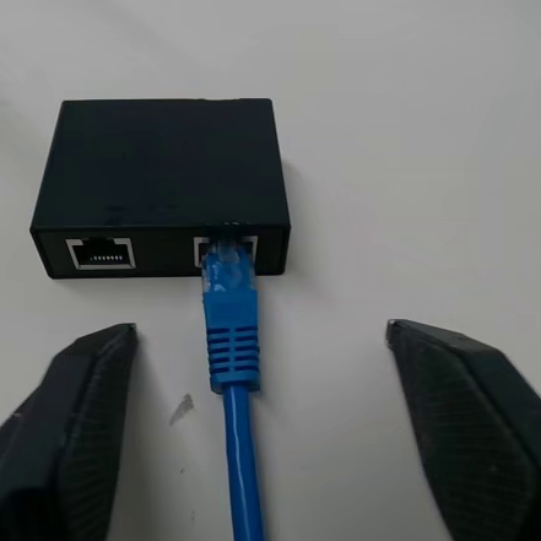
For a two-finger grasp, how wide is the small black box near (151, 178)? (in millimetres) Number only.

56

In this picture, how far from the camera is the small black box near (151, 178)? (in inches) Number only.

4.4

